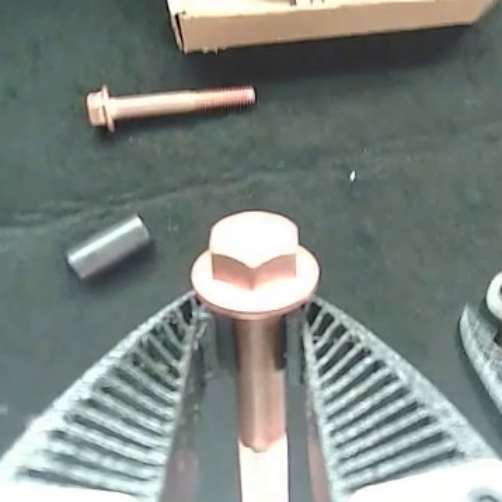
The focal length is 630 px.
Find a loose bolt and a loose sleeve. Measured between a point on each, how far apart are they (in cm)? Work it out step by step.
Loose bolt: at (170, 103), depth ≈ 29.0 cm
Loose sleeve: at (108, 246), depth ≈ 27.2 cm
Offset across the image ≈ 6.8 cm
Depth offset = 29.0 − 27.2 = 1.8 cm
Straight-line distance = √(offset across the image² + depth offset²) = √(6.8² + 1.8²) = 7.0 cm
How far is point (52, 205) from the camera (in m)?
0.284
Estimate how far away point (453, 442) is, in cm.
8.7
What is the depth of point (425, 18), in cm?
30.1
